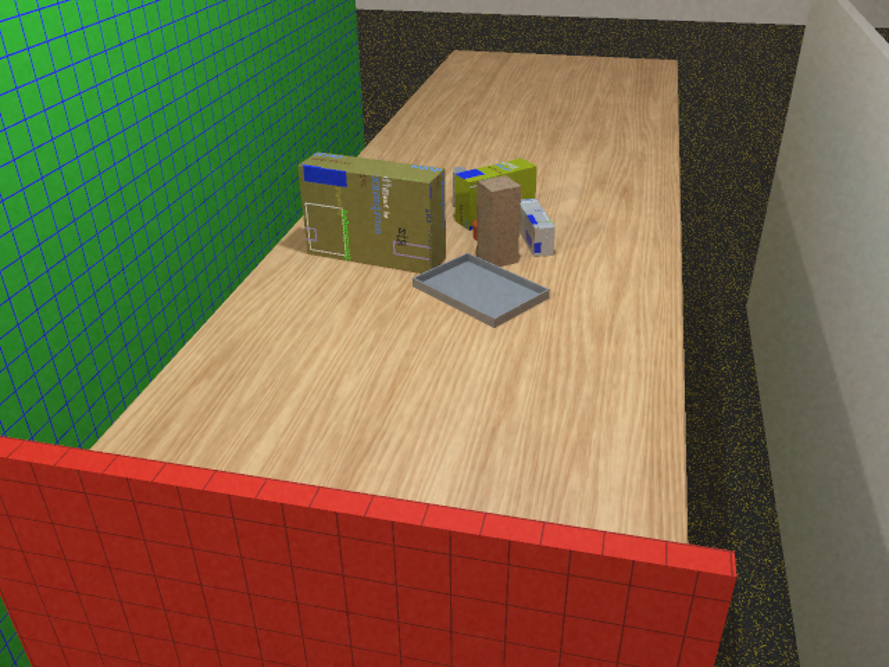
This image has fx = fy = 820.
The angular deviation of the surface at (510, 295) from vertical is 90°.
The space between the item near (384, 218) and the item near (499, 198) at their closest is 1.5 in.
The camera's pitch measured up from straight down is 58°.
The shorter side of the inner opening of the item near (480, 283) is 3.5 in.
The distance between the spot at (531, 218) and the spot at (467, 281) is 5.2 in.
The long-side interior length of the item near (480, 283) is 5.1 in.
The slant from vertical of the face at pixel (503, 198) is 1°.
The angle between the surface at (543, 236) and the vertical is 0°.
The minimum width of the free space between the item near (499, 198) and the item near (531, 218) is 1.0 in.
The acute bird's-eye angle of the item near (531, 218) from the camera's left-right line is 81°.
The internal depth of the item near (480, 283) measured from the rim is 0.4 in.
